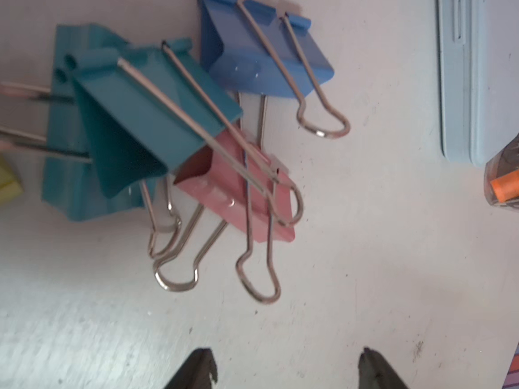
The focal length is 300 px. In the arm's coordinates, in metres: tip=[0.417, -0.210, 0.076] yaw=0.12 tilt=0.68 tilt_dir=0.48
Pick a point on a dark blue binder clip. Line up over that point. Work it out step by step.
Dark blue binder clip: at (262, 56)
Spot straight below the gripper: (206, 286)
Error right in the image ~ 0.017 m
Error up in the image ~ 0.093 m
Image right, in the arm's axes = (cos(yaw), sin(yaw)) = (cos(0.12), sin(0.12)) = (0.993, 0.120)
Image up, in the arm's axes = (-sin(yaw), cos(yaw)) = (-0.120, 0.993)
Move = error right * image right + error up * image up = 0.017 * (0.993, 0.120) + 0.093 * (-0.120, 0.993) = (0.006, 0.094) m
Target = tip + move = (0.417, -0.210) + (0.006, 0.094) = (0.423, -0.116) m
Length of the move = sqrt(0.006**2 + 0.094**2) = 0.094 m
Lined up already (within 0.02 m)? 0.094 >= 0.02, so no
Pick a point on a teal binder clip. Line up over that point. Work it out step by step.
Teal binder clip: at (71, 190)
Spot straight below the gripper: (206, 286)
Error right in the image ~ -0.046 m
Error up in the image ~ 0.054 m
Image right, in the arm's axes = (cos(yaw), sin(yaw)) = (cos(0.12), sin(0.12)) = (0.993, 0.120)
Image up, in the arm's axes = (-sin(yaw), cos(yaw)) = (-0.120, 0.993)
Move = error right * image right + error up * image up = -0.046 * (0.993, 0.120) + 0.054 * (-0.120, 0.993) = (-0.052, 0.048) m
Target = tip + move = (0.417, -0.210) + (-0.052, 0.048) = (0.365, -0.162) m
Length of the move = sqrt((-0.052)**2 + 0.048**2) = 0.071 m
Lined up already (within 0.02 m)? 0.071 >= 0.02, so no
